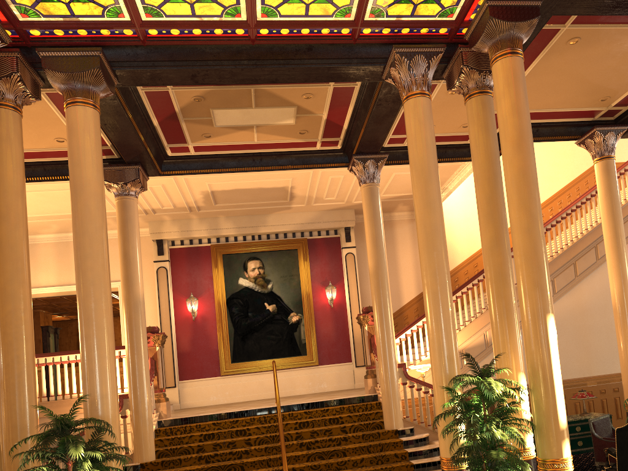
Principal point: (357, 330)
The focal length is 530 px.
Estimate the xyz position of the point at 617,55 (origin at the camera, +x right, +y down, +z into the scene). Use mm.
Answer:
(3755, -4011, 7778)

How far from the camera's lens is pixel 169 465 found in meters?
8.71

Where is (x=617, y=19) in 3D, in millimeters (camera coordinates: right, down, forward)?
(3327, -4022, 6905)

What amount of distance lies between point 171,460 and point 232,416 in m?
1.58

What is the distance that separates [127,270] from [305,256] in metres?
6.04

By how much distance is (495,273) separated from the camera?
6.56m

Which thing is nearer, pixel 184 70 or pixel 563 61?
pixel 184 70

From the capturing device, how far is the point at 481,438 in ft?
18.4

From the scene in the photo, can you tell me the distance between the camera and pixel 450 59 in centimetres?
683

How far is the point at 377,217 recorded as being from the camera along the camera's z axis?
31.7 ft

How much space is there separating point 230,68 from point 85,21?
5.23 ft

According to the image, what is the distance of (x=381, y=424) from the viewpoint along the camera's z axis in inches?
378

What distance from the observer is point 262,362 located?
13943 millimetres

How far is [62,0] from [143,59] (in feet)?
3.22

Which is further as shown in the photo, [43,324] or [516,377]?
[43,324]

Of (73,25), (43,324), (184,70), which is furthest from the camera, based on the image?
(43,324)

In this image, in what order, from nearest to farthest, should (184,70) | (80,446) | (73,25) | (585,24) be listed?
(80,446) < (73,25) < (184,70) < (585,24)

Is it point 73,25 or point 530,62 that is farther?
point 530,62

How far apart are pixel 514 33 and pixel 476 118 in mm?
1048

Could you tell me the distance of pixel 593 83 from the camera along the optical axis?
8.53 metres

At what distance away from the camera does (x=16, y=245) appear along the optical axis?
5.73m

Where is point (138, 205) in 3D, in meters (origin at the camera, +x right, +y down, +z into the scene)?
(-4.98, -2.84, 12.13)

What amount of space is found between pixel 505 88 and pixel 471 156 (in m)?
1.04
